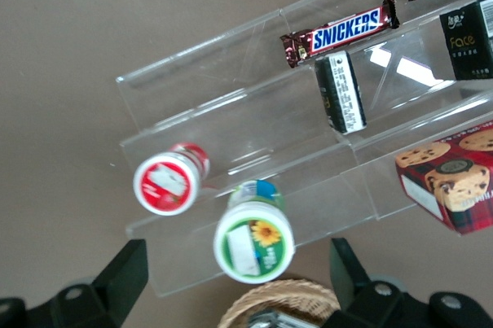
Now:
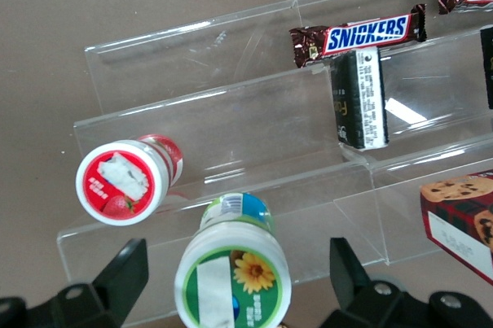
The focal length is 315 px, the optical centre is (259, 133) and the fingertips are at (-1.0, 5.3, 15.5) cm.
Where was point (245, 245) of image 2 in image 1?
[256, 216]
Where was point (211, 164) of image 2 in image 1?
[231, 159]
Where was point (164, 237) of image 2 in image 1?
[203, 219]
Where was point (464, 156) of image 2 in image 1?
[431, 126]
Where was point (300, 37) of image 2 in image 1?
[289, 42]
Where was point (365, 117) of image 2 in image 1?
[344, 108]
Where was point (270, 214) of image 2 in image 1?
[278, 193]
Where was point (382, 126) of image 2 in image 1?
[359, 113]
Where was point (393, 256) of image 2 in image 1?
[381, 212]
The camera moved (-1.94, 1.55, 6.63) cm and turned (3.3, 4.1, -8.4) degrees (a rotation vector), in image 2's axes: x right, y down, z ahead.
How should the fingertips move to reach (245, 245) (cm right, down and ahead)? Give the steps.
Match in image 1: (256, 216)
Lens distortion: small
With the camera's turn undone = (256, 216) rotated by (-3.3, -4.1, 8.4) degrees = (220, 233)
Disparity in x = 220 - 245 = -25 px
Pixels from centre = 220 - 259 = -39 px
Depth = (focal length * move right - pixels from centre * move ahead) / disparity = (315 * (-1.94) - (-39) * 6.63) / (-25) = (-611.1 - (-258.57)) / (-25) = -352.53 / (-25) = 14.1 cm
Right of the camera = (x - centre x) * depth / focal length = (245 - 259) * 14.1 / 315 = -0.6 cm
Down from the camera = (y - centre y) * depth / focal length = (245 - 133) * 14.1 / 315 = 5.0 cm
From the fingertips = (right, down, depth) - fingertips = (-0.6, 5.0, 14.1) - (-1.0, 5.3, 15.5) = (0.4, -0.3, -1.4) cm
Between the fingers? yes
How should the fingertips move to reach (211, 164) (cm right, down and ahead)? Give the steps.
Match in image 1: (231, 159)
Lens distortion: small
With the camera's turn undone = (231, 159) rotated by (-3.3, -4.1, 8.4) degrees = (203, 172)
Disparity in x = 203 - 211 = -8 px, too small to triangulate
Depth: about 37.1 cm
Right of the camera = (x - centre x) * depth / focal length = (211 - 259) * 37.1 / 315 = -5.7 cm
Down from the camera = (y - centre y) * depth / focal length = (164 - 133) * 37.1 / 315 = 3.7 cm
From the fingertips = (right, down, depth) - fingertips = (-5.7, 3.7, 37.1) - (-1.0, 5.3, 15.5) = (-4.7, -1.6, 21.6) cm
Between the fingers? no
